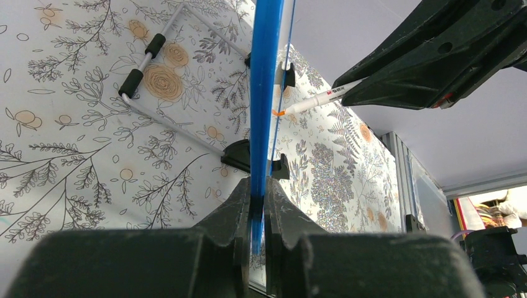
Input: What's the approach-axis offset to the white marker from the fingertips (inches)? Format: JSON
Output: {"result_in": 3.8}
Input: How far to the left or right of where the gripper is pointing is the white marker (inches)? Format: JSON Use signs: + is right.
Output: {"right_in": 2.3}
